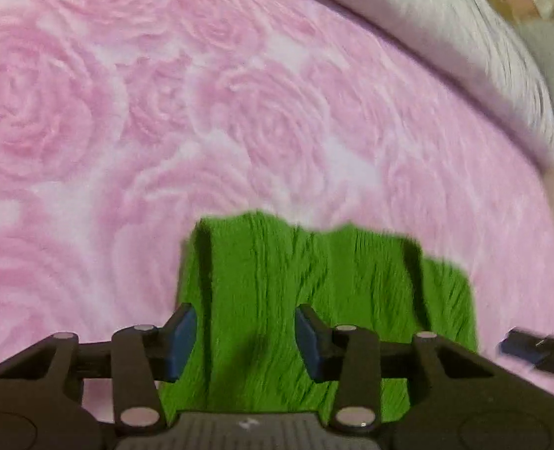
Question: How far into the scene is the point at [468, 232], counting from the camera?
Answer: ~0.441 meters

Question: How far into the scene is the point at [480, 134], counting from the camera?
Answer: ~0.638 meters

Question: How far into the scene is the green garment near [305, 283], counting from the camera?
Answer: ~0.222 meters

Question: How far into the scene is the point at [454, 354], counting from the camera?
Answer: ~0.084 meters

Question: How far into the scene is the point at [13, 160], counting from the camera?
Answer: ~0.155 meters

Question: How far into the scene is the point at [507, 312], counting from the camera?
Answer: ~0.453 meters

